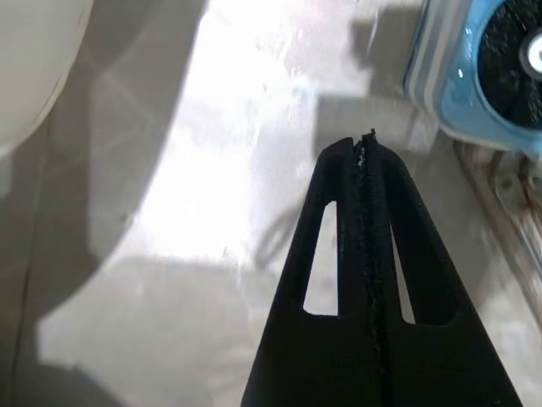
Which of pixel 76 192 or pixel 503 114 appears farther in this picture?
pixel 76 192

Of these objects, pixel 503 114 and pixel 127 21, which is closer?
pixel 503 114

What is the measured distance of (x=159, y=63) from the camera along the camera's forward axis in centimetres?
42.0

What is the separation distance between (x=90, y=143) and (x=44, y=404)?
0.279 meters

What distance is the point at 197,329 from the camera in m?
0.508

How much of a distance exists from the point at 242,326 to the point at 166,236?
11.1 centimetres

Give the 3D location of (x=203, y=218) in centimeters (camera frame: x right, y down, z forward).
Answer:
(-5.8, 1.2, 46.9)

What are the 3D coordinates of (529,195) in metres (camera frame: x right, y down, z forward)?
(0.190, -0.006, 0.381)

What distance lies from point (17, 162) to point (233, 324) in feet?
0.766

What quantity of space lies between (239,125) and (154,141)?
0.071m

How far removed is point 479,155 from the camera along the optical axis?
1.351 ft

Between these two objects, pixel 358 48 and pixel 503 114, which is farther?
pixel 358 48

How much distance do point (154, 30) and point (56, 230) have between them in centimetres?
19.6

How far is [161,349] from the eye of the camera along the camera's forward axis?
0.519 metres

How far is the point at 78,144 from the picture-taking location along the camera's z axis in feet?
1.470

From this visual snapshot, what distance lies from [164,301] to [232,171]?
5.55 inches

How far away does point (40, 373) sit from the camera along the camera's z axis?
539 mm

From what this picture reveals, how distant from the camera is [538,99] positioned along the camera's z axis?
0.852ft

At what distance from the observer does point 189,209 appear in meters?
0.465

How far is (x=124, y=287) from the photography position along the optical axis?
1.629 ft

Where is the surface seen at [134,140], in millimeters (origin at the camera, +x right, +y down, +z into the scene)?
(-112, -52, 444)
